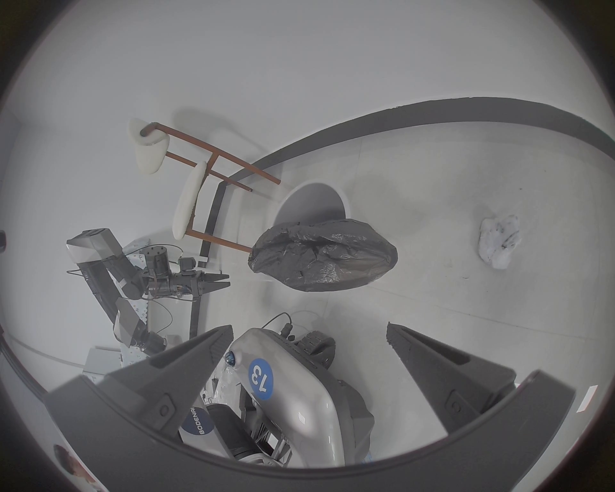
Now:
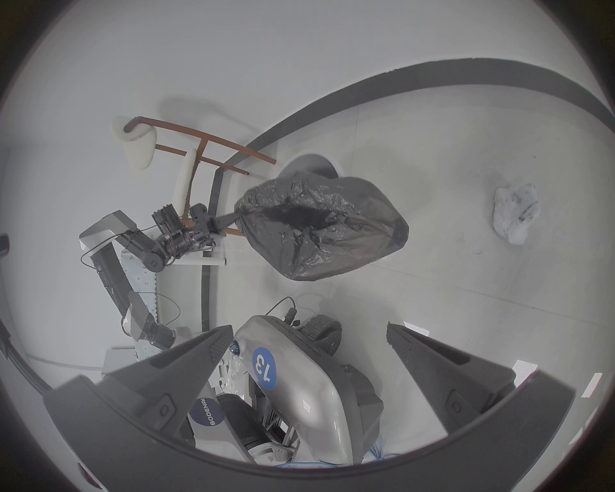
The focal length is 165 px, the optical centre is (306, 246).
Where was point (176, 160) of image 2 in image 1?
[184, 170]
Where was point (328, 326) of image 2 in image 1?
[323, 342]
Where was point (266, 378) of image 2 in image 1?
[262, 388]
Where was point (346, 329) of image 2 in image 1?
[340, 346]
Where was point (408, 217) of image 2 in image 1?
[399, 245]
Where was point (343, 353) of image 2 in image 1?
[336, 369]
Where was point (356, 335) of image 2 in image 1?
[348, 352]
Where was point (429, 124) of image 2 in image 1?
[425, 159]
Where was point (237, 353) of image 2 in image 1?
[232, 363]
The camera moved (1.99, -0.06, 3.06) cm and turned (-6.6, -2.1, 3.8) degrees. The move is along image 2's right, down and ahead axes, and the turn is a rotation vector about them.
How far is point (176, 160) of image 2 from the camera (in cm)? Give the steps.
Match in image 1: (184, 170)
Lens distortion: too large to triangulate
Estimated depth ≈ 100.9 cm
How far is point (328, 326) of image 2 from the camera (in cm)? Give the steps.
Match in image 1: (323, 342)
Lens distortion: too large to triangulate
Estimated depth ≈ 40.4 cm
